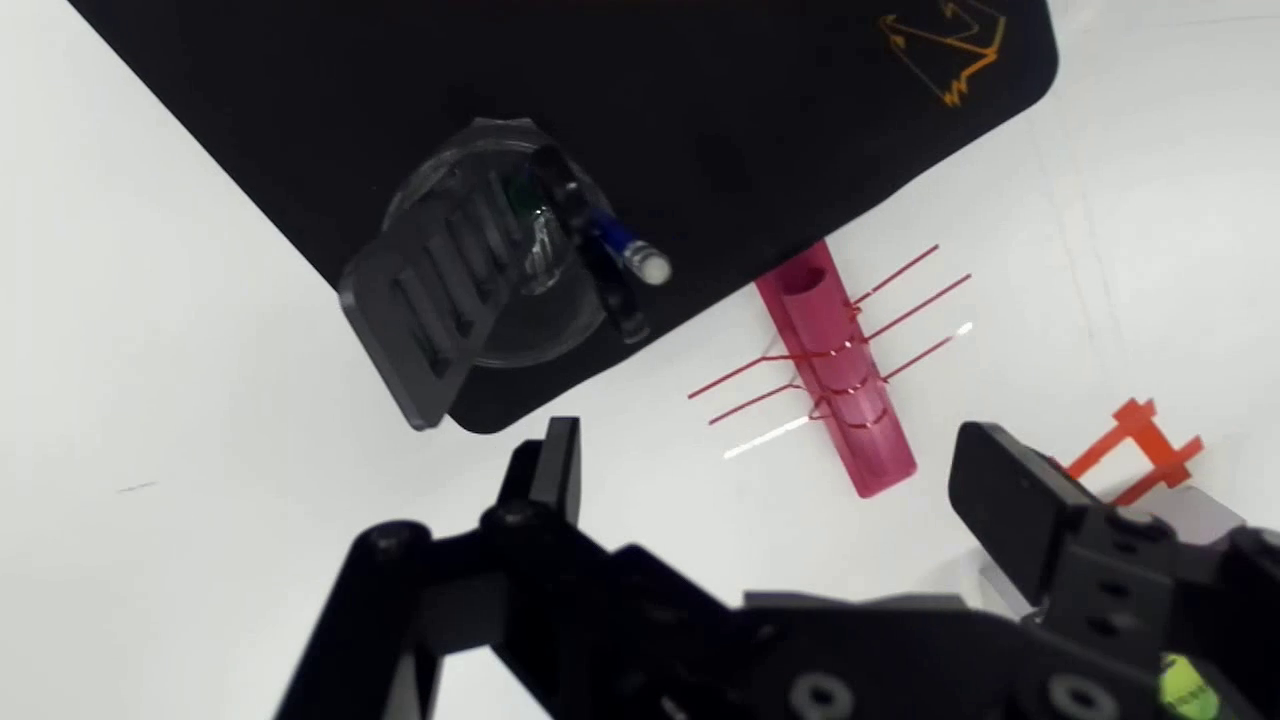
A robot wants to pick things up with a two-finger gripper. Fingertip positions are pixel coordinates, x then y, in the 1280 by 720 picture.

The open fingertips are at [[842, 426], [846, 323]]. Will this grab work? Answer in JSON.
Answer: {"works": false, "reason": "too_narrow"}

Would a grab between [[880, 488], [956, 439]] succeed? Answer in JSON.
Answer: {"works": false, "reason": "finger_hits_object"}

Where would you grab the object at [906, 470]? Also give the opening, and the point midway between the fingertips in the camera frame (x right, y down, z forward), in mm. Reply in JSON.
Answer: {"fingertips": [[792, 408], [897, 345]], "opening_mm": 73, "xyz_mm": [124, 9, 443]}

